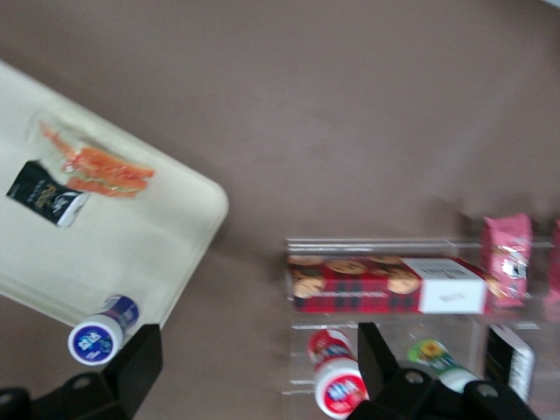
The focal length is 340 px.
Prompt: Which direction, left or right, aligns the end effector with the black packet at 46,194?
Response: left

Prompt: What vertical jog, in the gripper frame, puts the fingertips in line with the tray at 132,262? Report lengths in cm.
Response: 5.6 down

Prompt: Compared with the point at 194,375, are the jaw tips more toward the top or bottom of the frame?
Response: top

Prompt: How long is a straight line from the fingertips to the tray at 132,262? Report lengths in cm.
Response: 36.1

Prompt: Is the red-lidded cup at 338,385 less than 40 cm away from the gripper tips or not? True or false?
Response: true

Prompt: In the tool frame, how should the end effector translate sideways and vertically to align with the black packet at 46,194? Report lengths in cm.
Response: 28.2 left and 4.0 up

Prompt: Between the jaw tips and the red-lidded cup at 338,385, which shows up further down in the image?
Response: the red-lidded cup at 338,385

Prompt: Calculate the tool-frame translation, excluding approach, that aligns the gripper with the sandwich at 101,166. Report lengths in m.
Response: 0.225 left and 0.074 up

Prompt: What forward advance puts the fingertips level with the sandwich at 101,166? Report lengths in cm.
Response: 28.4

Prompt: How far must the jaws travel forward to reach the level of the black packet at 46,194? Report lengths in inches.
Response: 10.2

